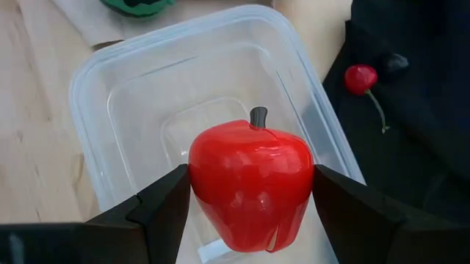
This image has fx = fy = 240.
What's the grasp width for the red toy apple @ x=250, y=182? ~5 centimeters
Of the small red cherry @ x=360, y=78 and the red toy apple @ x=250, y=182, which one is farther from the camera? The small red cherry
